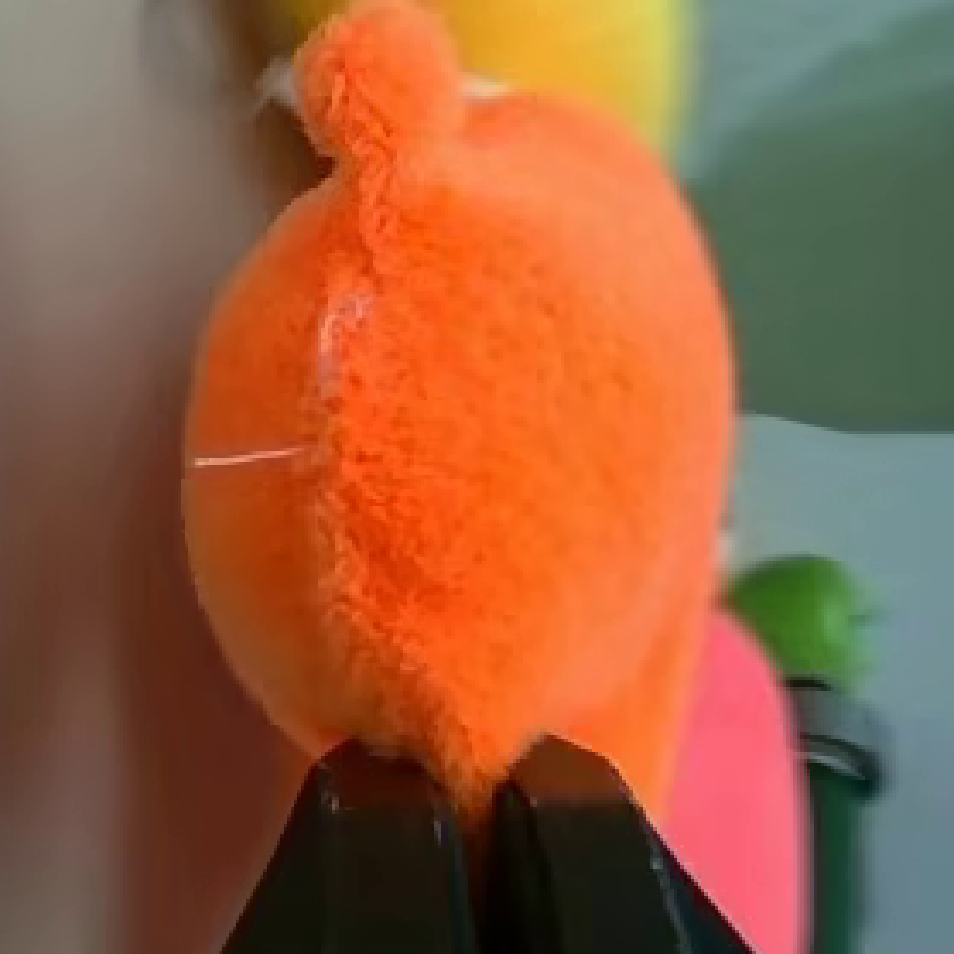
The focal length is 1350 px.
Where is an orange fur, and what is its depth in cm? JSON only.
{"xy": [456, 497], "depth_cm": 8.7}
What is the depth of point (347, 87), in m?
0.090
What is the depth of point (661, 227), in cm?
10.0
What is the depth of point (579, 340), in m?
0.092
